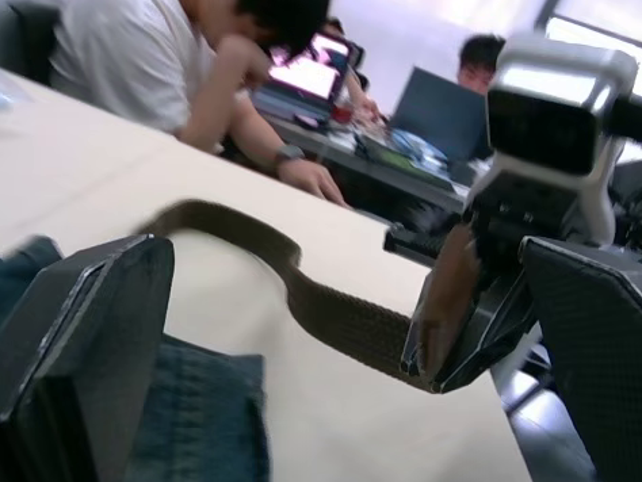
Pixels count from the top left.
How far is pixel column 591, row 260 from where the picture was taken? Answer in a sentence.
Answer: Pixel column 591, row 260 has a depth from the camera of 0.082 meters.
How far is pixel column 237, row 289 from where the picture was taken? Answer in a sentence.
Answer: Pixel column 237, row 289 has a depth from the camera of 0.417 meters.
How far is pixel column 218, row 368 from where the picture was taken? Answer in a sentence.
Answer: Pixel column 218, row 368 has a depth from the camera of 0.295 meters.
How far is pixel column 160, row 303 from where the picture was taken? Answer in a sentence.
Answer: Pixel column 160, row 303 has a depth from the camera of 0.099 meters.
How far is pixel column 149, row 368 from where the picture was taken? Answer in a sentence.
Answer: Pixel column 149, row 368 has a depth from the camera of 0.090 meters.
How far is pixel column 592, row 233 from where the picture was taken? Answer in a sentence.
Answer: Pixel column 592, row 233 has a depth from the camera of 0.215 meters.
